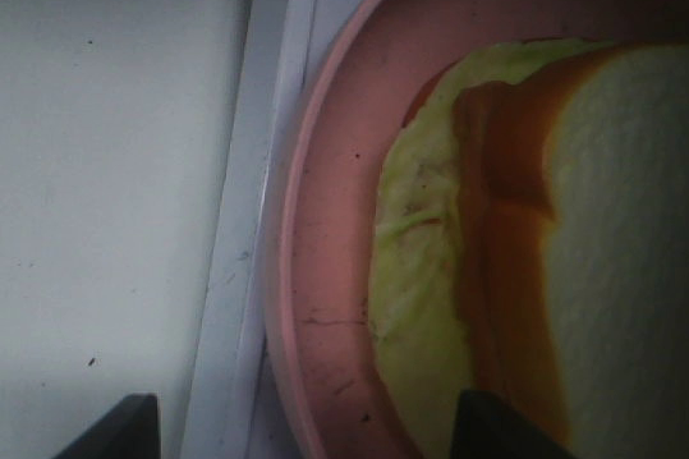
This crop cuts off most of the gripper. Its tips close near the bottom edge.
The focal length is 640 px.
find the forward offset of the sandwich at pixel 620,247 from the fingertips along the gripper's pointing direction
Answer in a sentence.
The along-axis distance from the fingertips to the sandwich at pixel 620,247 works out to 68 millimeters.
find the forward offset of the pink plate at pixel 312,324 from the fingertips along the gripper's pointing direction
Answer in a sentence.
The along-axis distance from the fingertips to the pink plate at pixel 312,324 works out to 61 millimeters.
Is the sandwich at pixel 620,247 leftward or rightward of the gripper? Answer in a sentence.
To bring the tool in line with the sandwich at pixel 620,247, nudge it right.
